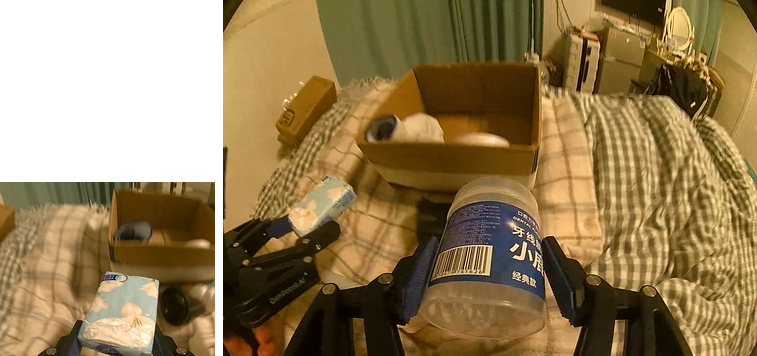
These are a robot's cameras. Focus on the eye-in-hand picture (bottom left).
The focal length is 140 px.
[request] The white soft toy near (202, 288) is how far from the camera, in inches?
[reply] ~7.8in.
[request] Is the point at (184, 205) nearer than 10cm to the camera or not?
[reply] No.
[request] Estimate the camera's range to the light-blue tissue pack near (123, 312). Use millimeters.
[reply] ~96mm.
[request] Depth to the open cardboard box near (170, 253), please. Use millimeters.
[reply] ~182mm.
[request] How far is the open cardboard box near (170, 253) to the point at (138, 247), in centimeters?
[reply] ~4.6cm.
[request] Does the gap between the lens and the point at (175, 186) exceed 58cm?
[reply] Yes.
